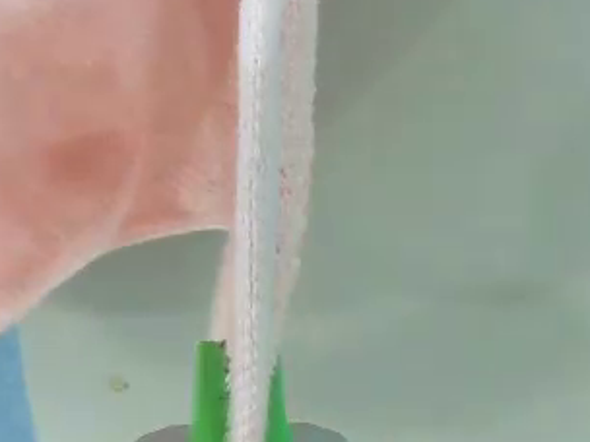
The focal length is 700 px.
> What is the depth value of pixel column 501, row 311?
20.4 in
> What's the camera's distance to pixel column 321, row 413?
22.6 in
> What distance separates pixel column 437, row 189 from the camera?
19.8 in
